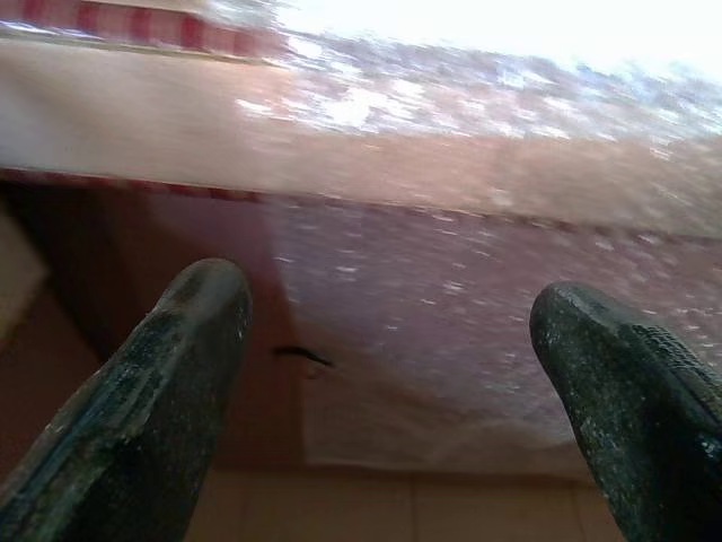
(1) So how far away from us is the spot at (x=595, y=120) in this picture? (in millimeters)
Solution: The spot at (x=595, y=120) appears at a camera distance of 171 mm.
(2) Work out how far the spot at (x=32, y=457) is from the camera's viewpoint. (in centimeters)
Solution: In this image, the depth of the spot at (x=32, y=457) is roughly 5.3 cm.
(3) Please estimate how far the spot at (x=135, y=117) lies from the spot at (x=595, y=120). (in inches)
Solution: The spot at (x=595, y=120) lies at a distance from the spot at (x=135, y=117) of about 7.5 in.
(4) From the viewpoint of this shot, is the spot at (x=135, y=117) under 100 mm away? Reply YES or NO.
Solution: NO.
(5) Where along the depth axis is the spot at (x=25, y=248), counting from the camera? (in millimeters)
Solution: The spot at (x=25, y=248) appears at a camera distance of 281 mm.
